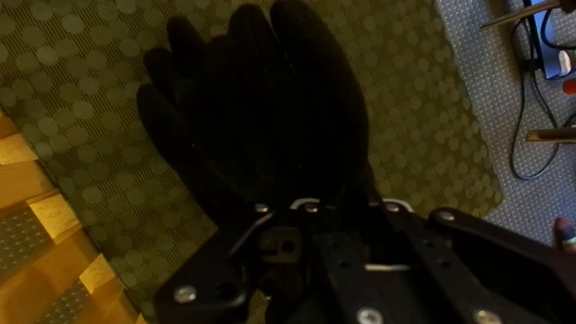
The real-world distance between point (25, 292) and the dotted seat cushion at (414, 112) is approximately 336 mm.
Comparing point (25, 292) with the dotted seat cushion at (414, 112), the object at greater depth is the dotted seat cushion at (414, 112).
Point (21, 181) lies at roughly 224 mm from the camera.
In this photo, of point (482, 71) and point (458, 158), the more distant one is point (482, 71).
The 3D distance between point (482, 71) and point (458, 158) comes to 1014 mm.
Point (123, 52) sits 255 mm from the camera.
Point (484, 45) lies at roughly 1170 mm from the camera.
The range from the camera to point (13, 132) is 243 mm.
